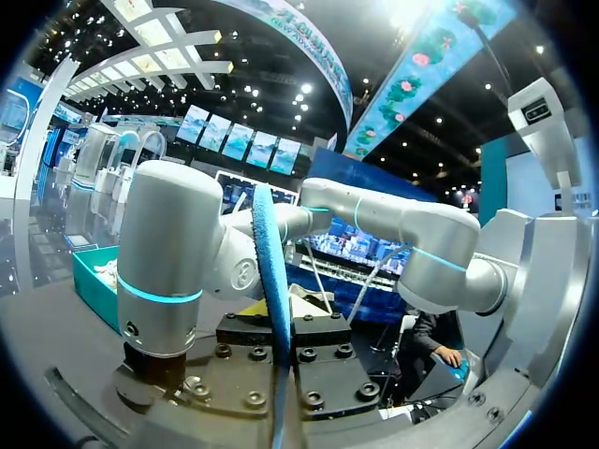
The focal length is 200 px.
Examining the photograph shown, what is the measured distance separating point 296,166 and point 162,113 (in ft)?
18.927

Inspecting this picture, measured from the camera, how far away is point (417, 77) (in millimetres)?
2203

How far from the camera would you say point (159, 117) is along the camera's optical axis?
5387 millimetres

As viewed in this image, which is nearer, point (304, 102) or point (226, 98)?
point (304, 102)

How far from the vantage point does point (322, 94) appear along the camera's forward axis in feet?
13.938

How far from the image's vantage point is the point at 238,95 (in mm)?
5076

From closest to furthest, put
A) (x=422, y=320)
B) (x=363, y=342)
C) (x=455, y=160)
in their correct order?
(x=422, y=320) → (x=363, y=342) → (x=455, y=160)

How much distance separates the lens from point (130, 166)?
411.5cm

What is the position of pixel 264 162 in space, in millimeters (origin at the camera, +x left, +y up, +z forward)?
(915, 1988, 6136)

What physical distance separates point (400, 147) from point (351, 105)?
78.56 inches

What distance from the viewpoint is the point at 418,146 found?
444.0 cm

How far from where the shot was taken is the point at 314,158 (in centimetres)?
233.2

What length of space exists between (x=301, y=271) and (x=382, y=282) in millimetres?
1107

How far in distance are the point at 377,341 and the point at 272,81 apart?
5919 millimetres

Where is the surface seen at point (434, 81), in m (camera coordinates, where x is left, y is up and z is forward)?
(-2.485, 2.491, 2.091)

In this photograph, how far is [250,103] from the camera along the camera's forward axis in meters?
5.343

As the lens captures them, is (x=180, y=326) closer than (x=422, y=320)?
Yes

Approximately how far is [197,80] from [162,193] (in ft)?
22.578

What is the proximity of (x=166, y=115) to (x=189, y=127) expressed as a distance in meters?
1.536

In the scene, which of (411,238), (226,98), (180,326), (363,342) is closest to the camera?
(180,326)

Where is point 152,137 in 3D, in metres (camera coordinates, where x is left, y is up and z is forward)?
(4.113, 2.545, 4.304)

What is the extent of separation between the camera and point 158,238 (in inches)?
4.89

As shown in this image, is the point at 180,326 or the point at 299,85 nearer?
the point at 180,326
